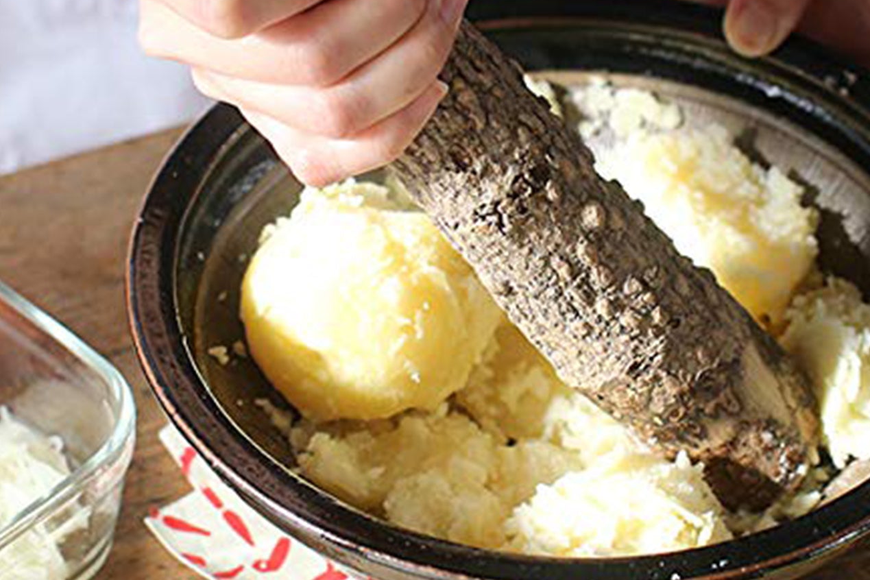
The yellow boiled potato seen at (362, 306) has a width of 73 mm.
